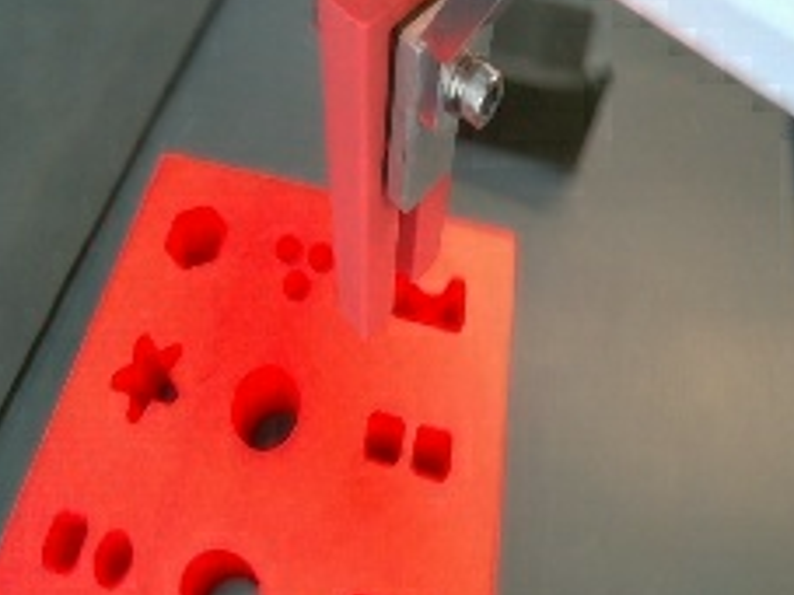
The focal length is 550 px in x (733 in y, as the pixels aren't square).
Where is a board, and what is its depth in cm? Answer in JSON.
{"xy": [124, 509], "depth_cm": 26.4}
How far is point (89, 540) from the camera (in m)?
0.26
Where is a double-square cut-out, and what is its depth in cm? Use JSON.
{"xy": [407, 446], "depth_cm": 27.7}
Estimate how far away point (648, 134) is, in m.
0.43
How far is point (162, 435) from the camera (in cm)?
27.9
